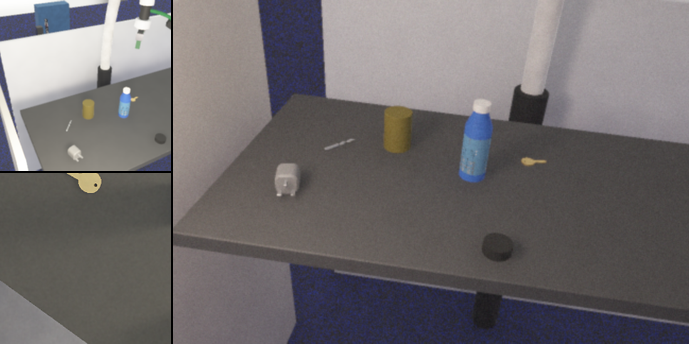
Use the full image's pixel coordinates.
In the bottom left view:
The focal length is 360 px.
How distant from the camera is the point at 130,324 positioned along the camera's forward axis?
1.638ft

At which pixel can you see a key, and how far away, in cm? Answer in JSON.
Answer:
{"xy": [84, 178], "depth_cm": 41.6}

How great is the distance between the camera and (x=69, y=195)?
0.429m

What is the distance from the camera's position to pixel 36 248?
460 mm

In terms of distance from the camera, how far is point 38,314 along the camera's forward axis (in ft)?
3.196

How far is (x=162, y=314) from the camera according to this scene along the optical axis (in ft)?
1.604

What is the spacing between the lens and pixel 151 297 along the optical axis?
18.86 inches
